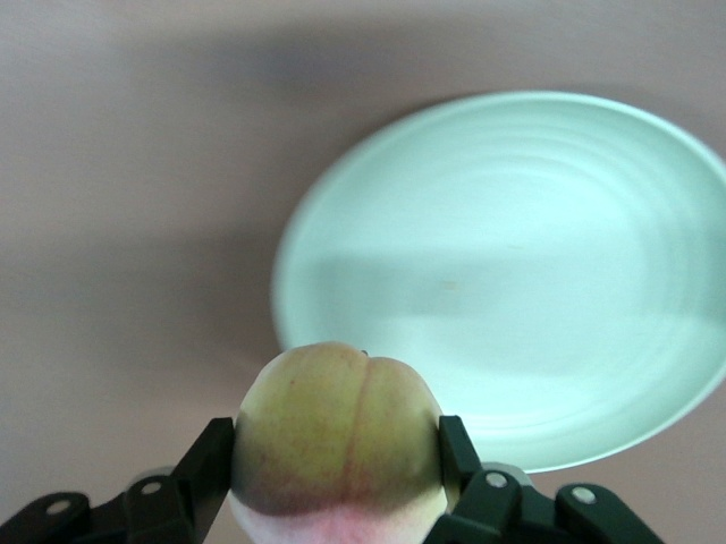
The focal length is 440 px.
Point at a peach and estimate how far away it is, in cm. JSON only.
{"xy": [336, 464], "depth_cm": 12.2}
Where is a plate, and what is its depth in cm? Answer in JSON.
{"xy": [517, 244], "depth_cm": 21.0}
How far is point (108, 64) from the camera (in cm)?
19.6
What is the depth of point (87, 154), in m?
0.220
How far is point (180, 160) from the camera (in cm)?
21.5
